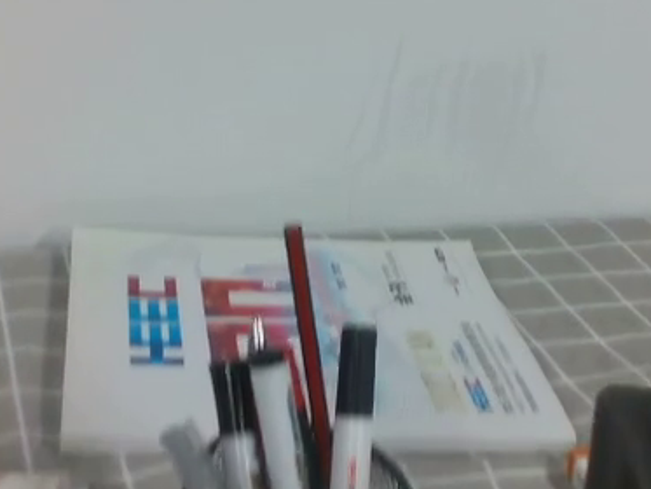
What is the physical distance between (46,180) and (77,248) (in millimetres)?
51

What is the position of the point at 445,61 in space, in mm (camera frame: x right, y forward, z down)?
(85, 750, -129)

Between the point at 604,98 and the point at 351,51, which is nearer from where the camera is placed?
the point at 351,51

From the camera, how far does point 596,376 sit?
2.264 feet

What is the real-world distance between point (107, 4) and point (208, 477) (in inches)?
14.21

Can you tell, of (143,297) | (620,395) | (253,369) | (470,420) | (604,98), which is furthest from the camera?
(604,98)

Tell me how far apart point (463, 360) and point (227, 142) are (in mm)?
222

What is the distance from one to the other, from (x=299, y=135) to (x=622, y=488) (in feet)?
2.144

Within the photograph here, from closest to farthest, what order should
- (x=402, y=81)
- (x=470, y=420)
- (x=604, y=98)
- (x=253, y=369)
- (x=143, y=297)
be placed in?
(x=253, y=369)
(x=470, y=420)
(x=143, y=297)
(x=402, y=81)
(x=604, y=98)

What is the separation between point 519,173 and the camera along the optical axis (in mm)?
828

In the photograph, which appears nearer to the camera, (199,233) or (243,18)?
(243,18)

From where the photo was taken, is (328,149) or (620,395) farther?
(328,149)

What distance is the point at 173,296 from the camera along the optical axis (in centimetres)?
68.6

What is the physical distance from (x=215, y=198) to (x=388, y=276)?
136 mm

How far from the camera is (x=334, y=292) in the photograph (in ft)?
2.372

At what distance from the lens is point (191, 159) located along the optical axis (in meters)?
0.736

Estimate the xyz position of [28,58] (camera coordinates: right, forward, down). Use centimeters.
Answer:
(-18.7, 66.1, -11.8)

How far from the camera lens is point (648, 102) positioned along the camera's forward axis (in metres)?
0.824

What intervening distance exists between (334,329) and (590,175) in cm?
28.5

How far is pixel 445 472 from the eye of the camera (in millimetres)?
586

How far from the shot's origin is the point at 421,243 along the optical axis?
31.46 inches

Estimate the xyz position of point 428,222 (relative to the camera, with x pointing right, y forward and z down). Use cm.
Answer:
(8.0, 82.6, -1.7)

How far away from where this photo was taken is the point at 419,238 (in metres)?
0.814
